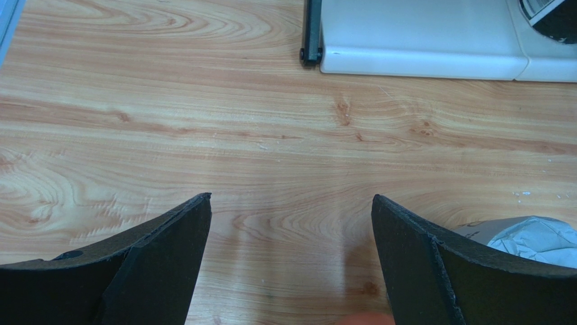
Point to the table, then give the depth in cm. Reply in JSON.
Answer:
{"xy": [270, 135], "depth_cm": 28.3}

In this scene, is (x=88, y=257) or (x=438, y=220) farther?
(x=438, y=220)

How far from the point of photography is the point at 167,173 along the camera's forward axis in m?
0.26

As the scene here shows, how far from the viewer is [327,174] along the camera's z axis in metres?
0.28

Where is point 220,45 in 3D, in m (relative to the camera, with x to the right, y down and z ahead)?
(-0.075, -0.124, 0.304)

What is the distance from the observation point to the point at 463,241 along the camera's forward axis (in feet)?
0.30

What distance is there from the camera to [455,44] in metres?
0.31

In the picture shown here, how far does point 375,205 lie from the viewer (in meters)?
0.15

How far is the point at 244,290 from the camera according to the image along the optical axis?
242 mm

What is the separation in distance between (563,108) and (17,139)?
0.57 meters

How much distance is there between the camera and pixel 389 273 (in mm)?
123

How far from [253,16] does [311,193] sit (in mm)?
203

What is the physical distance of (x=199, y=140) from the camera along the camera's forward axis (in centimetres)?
27.2

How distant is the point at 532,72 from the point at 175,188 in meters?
0.40

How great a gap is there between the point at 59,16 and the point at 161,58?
109 millimetres

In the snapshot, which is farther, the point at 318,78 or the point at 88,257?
the point at 318,78

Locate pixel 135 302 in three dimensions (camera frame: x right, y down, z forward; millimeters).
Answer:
(-41, 35, 75)

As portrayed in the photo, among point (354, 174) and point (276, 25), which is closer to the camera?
point (354, 174)
